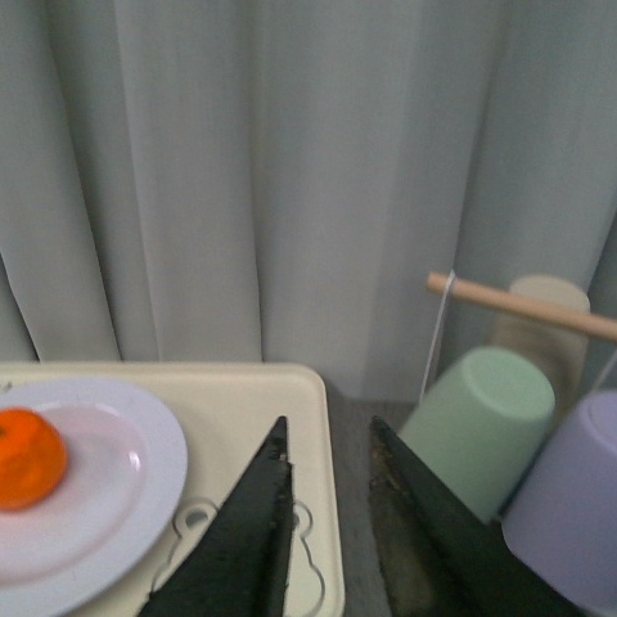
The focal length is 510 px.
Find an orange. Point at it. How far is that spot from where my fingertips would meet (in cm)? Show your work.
Where the fingertips would meet: at (315, 429), depth ≈ 10.0 cm
Orange: at (13, 456), depth ≈ 36.0 cm
Forward = object depth - fingertip depth = 36.0 - 10.0 = 26.0 cm
Right of the fingertips ≈ -19.4 cm
Down from the fingertips ≈ 7.8 cm
Straight-line distance = √(forward² + right² + down²) = √(26.0² + (-19.4)² + 7.8²) = 33.4 cm
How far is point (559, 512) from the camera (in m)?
0.27
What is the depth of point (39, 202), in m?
0.41
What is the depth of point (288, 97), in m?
0.38
